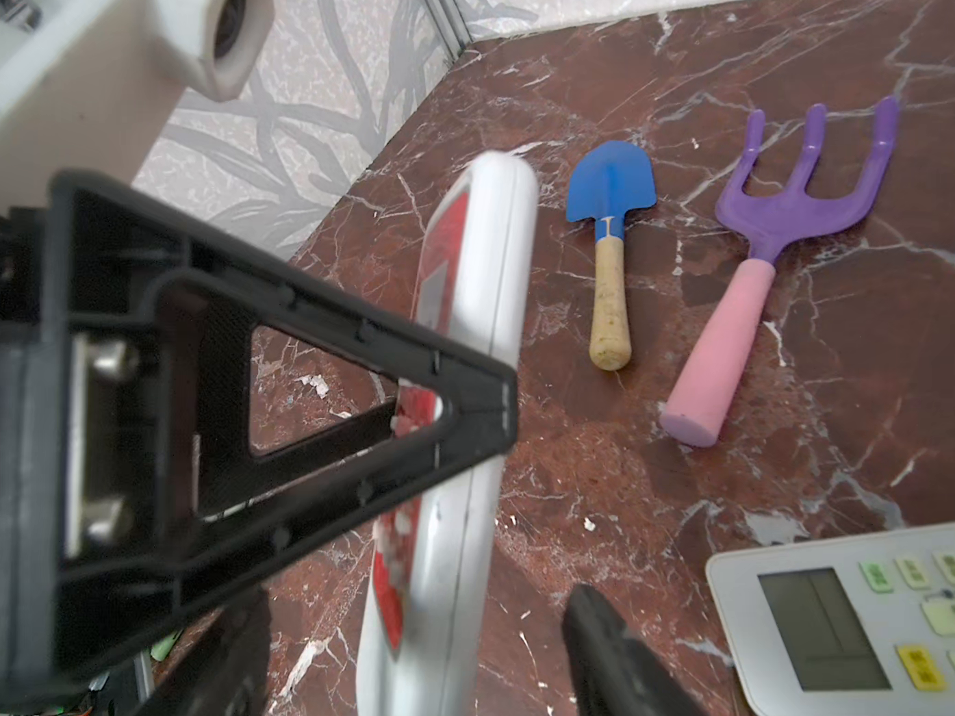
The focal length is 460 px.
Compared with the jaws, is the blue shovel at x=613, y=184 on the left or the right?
right
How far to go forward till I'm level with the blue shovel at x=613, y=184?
30.1 cm
